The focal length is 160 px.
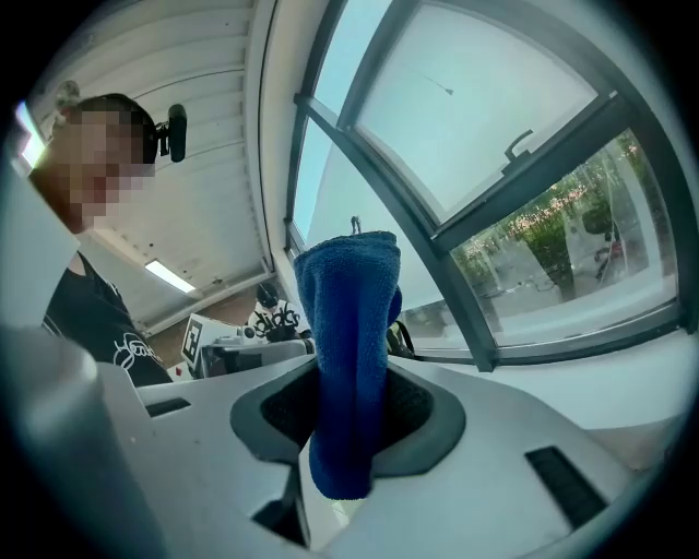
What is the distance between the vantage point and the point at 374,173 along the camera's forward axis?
0.730 m

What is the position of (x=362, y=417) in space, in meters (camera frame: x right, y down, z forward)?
(0.007, 0.078, 0.074)

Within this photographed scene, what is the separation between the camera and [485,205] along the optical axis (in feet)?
1.499

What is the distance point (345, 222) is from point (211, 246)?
7.845 feet

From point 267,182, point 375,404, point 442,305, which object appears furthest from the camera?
point 267,182

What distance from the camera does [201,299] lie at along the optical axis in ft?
9.552

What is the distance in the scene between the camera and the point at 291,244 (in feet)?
9.270

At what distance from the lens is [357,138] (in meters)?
0.749

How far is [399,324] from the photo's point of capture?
3.786 feet

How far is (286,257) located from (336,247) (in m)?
3.310

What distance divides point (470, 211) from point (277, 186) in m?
2.044

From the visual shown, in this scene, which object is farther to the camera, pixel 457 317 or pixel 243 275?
pixel 243 275

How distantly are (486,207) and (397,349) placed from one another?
3.208 feet

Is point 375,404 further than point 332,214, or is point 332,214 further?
point 332,214

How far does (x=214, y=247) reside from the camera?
2.250 m

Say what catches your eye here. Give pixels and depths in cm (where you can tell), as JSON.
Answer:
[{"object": "glass", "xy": [492, 105]}, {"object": "folded cloth", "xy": [350, 339], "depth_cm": 7.8}]

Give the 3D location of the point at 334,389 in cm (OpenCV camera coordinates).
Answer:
(-0.8, 6.1, 7.8)

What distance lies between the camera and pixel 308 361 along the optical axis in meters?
0.086
